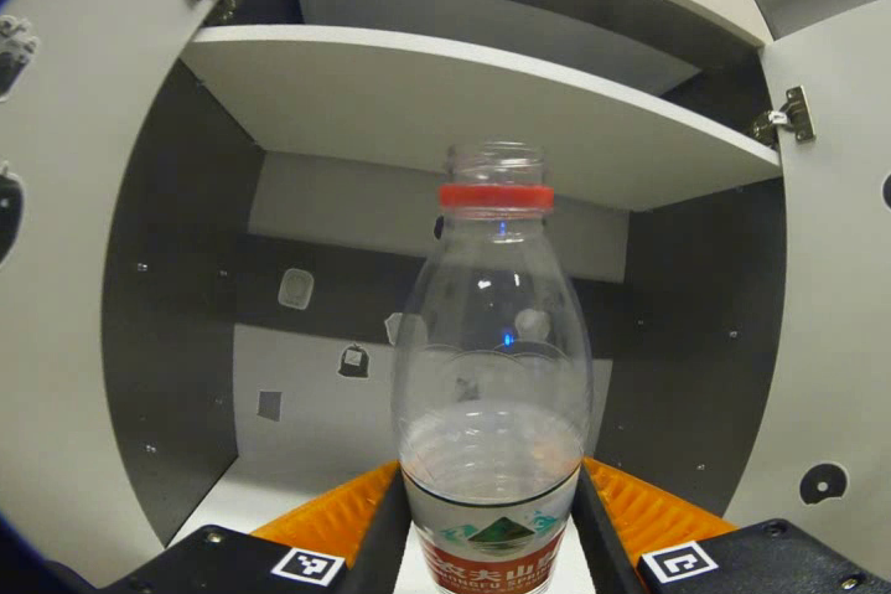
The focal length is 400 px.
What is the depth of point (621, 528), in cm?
8.1
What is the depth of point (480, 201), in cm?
9.0
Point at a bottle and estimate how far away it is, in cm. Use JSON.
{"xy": [495, 399], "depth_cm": 8.7}
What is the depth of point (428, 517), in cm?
9.4
